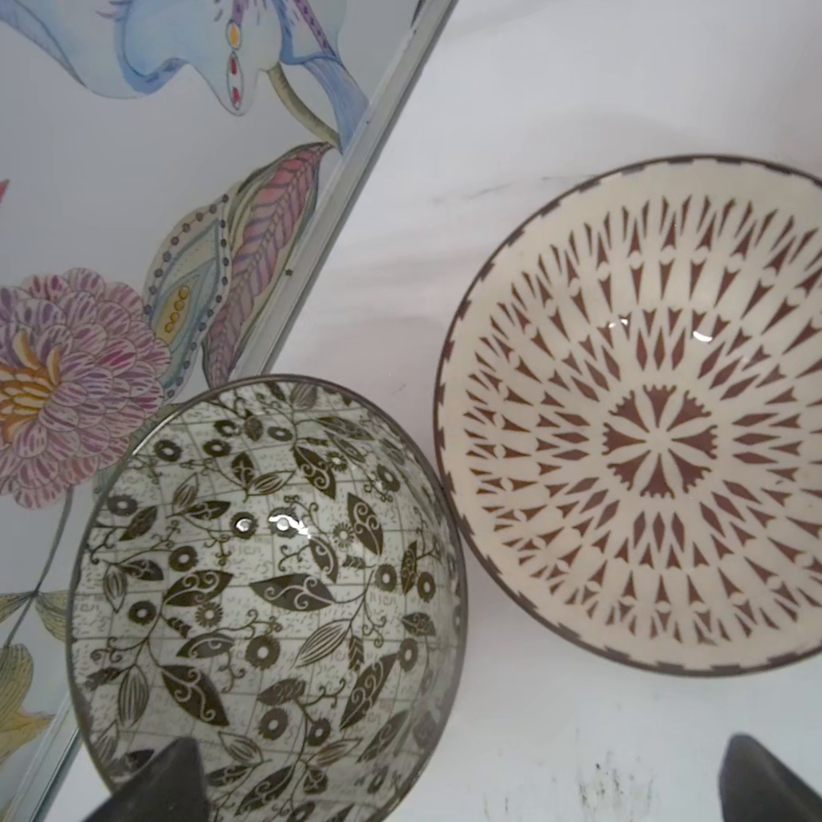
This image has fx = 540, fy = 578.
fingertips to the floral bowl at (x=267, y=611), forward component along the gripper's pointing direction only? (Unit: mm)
84mm

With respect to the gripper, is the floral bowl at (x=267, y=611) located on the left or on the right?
Left

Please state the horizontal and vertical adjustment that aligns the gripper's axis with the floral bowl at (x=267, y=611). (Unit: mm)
69mm to the left, then 40mm down

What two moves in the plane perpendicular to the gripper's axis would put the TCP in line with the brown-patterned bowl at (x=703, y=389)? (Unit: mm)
72mm to the right, then 34mm up

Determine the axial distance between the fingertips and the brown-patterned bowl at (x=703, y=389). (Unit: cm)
9.2cm

